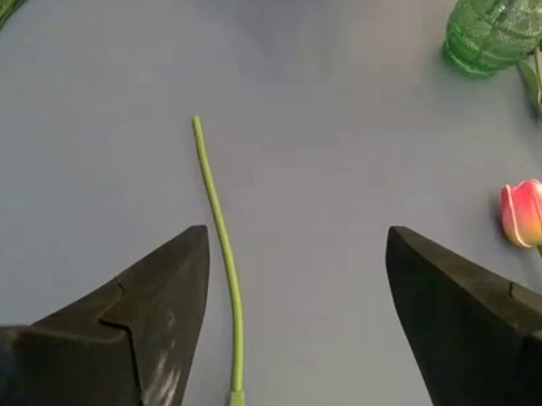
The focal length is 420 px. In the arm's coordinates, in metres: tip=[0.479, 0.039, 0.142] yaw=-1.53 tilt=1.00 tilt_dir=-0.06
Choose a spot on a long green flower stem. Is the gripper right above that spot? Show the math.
Long green flower stem: pixel (238, 354)
Where the gripper would land: (244, 360)
Offset right in the picture ≈ -0.004 m
Offset up in the picture ≈ 0.003 m
Picture right, in the arm's axes = (cos(yaw), sin(yaw)) = (cos(-1.53), sin(-1.53)) = (0.041, -0.999)
Picture up, in the arm's axes = (-sin(yaw), cos(yaw)) = (0.999, 0.041)
Move = offset right × picture right + offset up × picture up = -0.004 × (0.041, -0.999) + 0.003 × (0.999, 0.041) = (0.003, 0.004) m
Goal = tip + move = (0.479, 0.039) + (0.003, 0.004) = (0.482, 0.043) m
Length of the move = √(0.003² + 0.004²) = 0.005 m
Lined up (within 0.02 m)? 0.005 < 0.02, so yes
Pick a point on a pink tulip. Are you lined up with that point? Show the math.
Pink tulip: pixel (530, 212)
Where the gripper would land: (244, 360)
Offset right in the picture ≈ 0.184 m
Offset up in the picture ≈ 0.092 m
Picture right, in the arm's axes = (cos(yaw), sin(yaw)) = (cos(-1.53), sin(-1.53)) = (0.041, -0.999)
Picture up, in the arm's axes = (-sin(yaw), cos(yaw)) = (0.999, 0.041)
Move = offset right × picture right + offset up × picture up = 0.184 × (0.041, -0.999) + 0.092 × (0.999, 0.041) = (0.099, -0.180) m
Goal = tip + move = (0.479, 0.039) + (0.099, -0.180) = (0.578, -0.141) m
Length of the move = √(0.099² + (-0.180)²) = 0.205 m
Lined up (within 0.02 m)? 0.205 ≥ 0.02, so no
